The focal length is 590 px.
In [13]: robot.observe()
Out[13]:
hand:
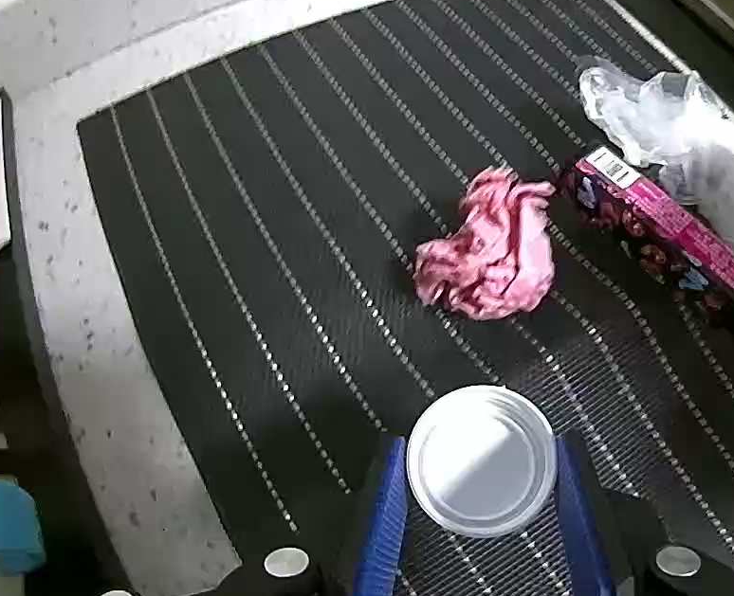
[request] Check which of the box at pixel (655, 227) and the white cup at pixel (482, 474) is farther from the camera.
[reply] That's the box.
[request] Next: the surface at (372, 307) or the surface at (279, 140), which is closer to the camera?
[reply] Should be the surface at (372, 307).
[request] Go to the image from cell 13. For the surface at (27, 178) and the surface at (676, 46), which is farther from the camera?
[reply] The surface at (676, 46) is the more distant one.
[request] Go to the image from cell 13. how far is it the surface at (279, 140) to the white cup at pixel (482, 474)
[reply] My estimate is 6.9 in.
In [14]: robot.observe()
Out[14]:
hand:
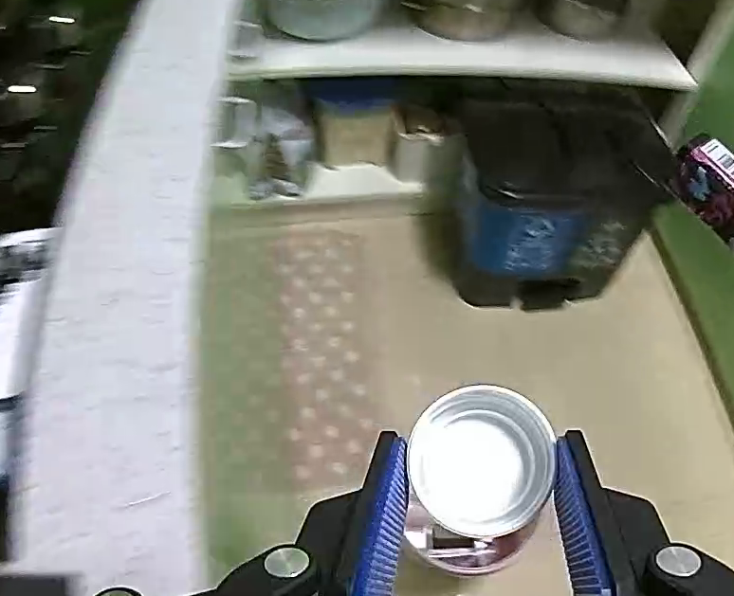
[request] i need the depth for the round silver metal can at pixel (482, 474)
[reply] The round silver metal can at pixel (482, 474) sits about 4.8 in away.
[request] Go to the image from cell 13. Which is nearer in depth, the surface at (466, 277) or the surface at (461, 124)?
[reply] That would be the surface at (466, 277).
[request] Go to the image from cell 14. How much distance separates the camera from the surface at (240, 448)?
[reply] That's 18.2 in.
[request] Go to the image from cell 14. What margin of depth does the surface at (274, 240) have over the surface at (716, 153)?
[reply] Roughly 44.8 in farther from the camera.
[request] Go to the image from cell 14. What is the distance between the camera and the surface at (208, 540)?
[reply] It's 9.5 in away.
